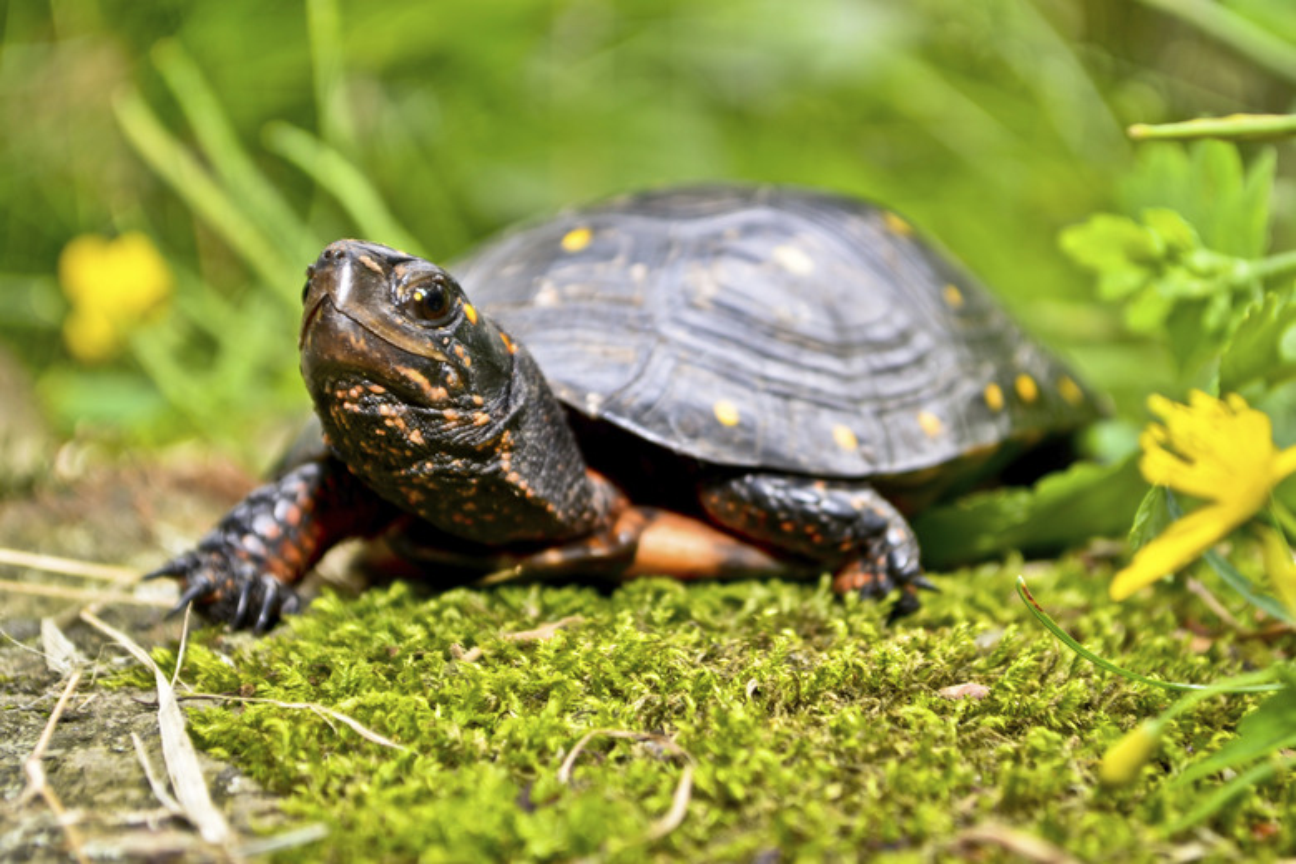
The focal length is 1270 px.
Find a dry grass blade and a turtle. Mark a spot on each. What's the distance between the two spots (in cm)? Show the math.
Dry grass blade: pixel (175, 746), depth ≈ 12.8 cm
Turtle: pixel (643, 404), depth ≈ 16.8 cm
Offset in the image plane ≈ 5.9 cm
Depth offset = 16.8 − 12.8 = 4.0 cm
Distance = √(offset in the image plane² + depth offset²) = √(5.9² + 4.0²) = 7.1 cm
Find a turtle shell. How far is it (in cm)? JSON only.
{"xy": [770, 331], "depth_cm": 18.3}
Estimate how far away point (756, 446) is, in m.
0.169
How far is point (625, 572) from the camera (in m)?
0.172
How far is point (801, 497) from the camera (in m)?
0.169
